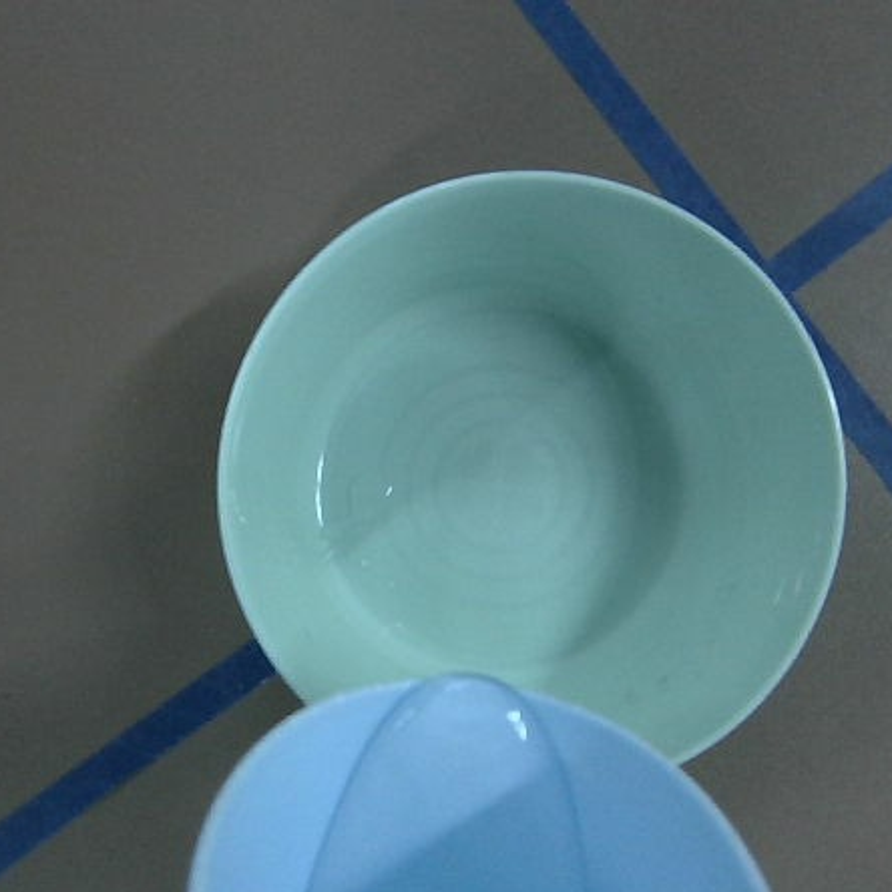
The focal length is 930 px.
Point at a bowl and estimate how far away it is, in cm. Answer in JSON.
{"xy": [533, 451], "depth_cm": 21.3}
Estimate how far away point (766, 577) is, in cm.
18.3
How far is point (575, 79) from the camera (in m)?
0.219
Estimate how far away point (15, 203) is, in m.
0.222
